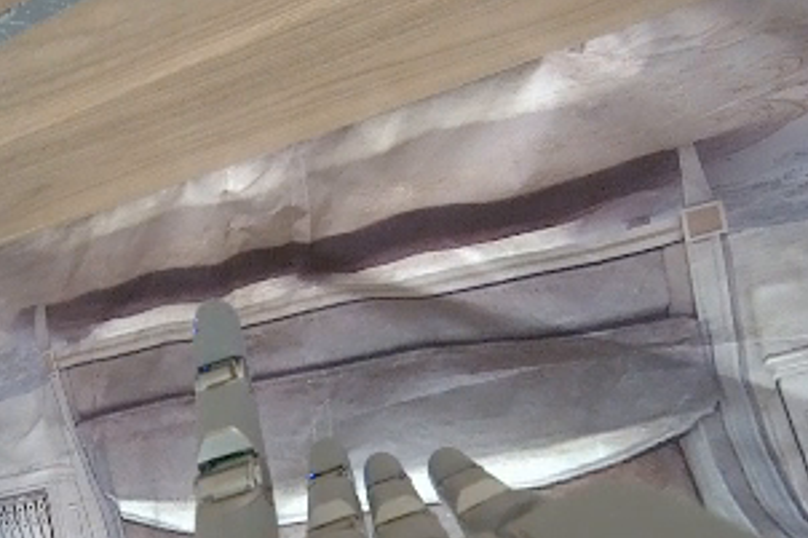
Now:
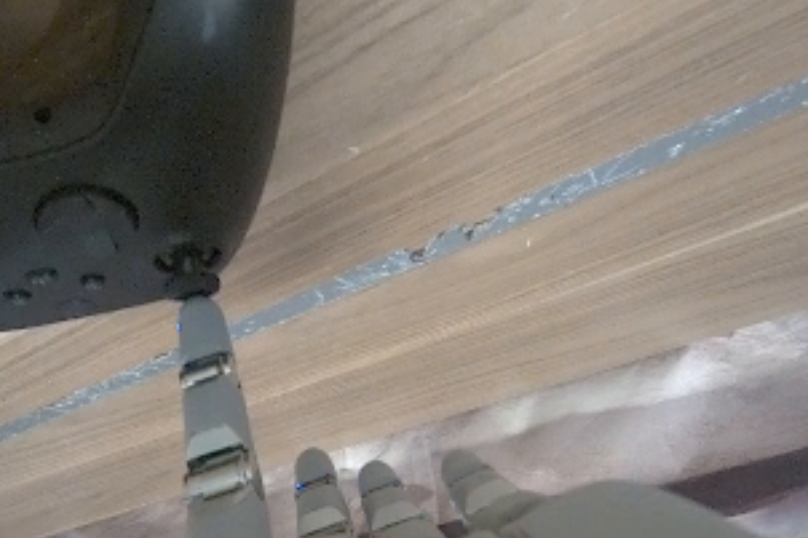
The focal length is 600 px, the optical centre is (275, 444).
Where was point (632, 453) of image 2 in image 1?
[481, 169]
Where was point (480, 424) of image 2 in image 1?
[352, 142]
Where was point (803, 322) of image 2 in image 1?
[644, 37]
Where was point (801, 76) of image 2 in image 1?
out of view
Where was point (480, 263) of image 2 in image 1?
out of view
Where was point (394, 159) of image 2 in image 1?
out of view
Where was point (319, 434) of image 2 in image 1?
[196, 146]
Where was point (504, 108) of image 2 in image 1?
out of view
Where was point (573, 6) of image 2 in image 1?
out of view
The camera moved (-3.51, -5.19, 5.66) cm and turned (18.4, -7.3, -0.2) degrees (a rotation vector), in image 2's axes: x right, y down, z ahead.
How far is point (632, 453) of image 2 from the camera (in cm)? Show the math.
Match in image 1: (481, 169)
Lens distortion: small, but non-square pixels can throw off triangulation
Estimated depth ≈ 45.4 cm
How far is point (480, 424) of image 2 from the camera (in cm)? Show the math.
Match in image 1: (352, 142)
Lens distortion: small, but non-square pixels can throw off triangulation
Estimated depth ≈ 50.9 cm
